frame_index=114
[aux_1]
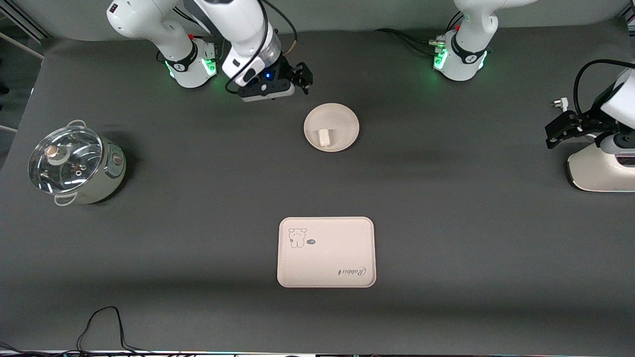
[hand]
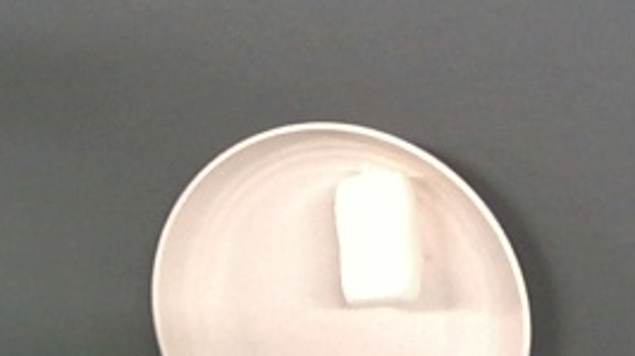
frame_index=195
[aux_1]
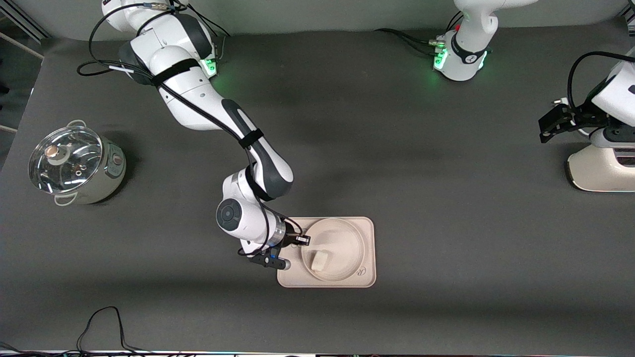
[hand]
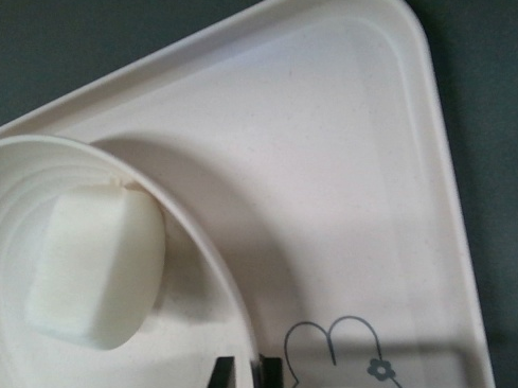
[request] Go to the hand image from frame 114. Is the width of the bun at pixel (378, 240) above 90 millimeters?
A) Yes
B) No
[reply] B) No
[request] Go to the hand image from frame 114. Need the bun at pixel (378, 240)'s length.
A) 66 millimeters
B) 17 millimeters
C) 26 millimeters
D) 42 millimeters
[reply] A) 66 millimeters
